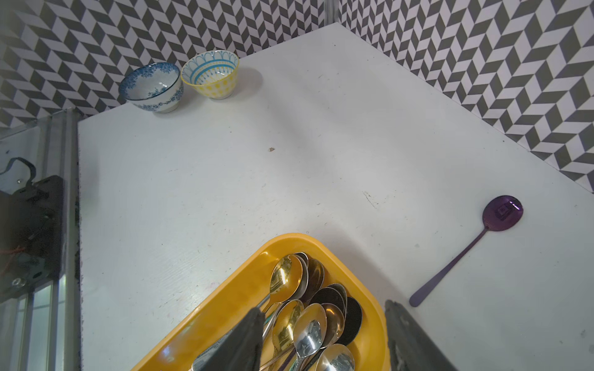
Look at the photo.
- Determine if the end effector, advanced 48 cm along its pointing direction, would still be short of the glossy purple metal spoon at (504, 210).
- No.
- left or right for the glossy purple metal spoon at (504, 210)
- I'd say right.
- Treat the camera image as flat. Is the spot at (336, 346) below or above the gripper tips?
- In the camera image, the spot at (336, 346) is below the gripper tips.
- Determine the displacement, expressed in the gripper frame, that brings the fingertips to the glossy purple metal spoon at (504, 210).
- Move the gripper 28.8 cm right, 7.3 cm down and 20.7 cm forward.
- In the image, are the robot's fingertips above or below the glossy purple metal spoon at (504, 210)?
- The robot's fingertips appear below the glossy purple metal spoon at (504, 210) in the image.
